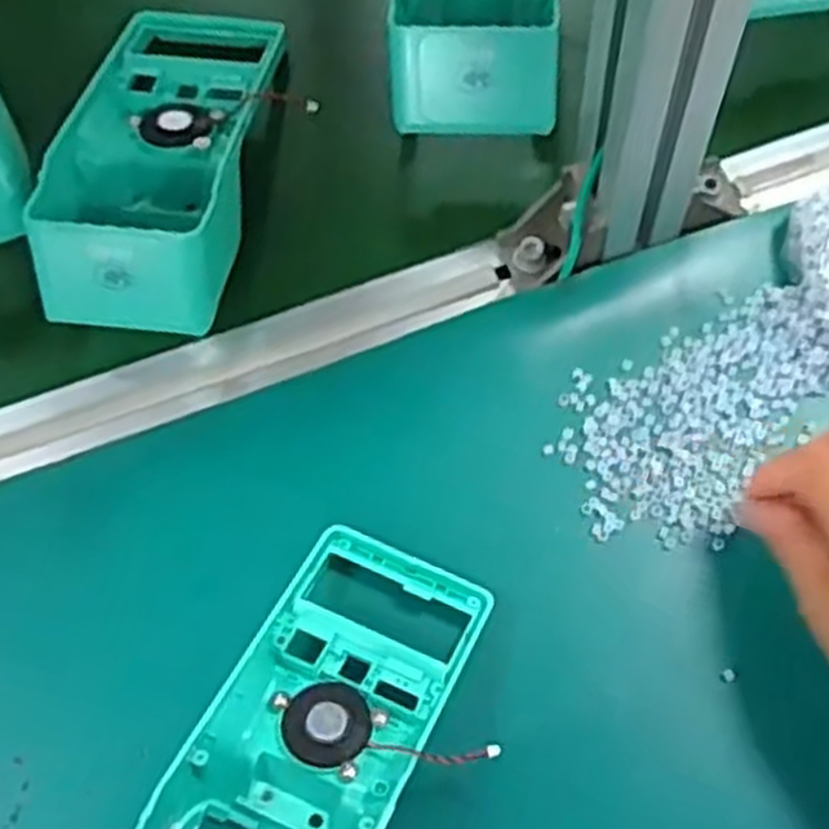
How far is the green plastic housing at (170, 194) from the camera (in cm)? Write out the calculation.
Edges: (183, 13), (108, 328)
Actual span: about 15.6 cm
Apparent span = sqrt((183 - 108)^2 + (328 - 13)^2) = 324 px
Focal length: about 950 px
Depth = focal length * actual span / apparent span = 950 * 15.6 / 324 = 45.7 cm
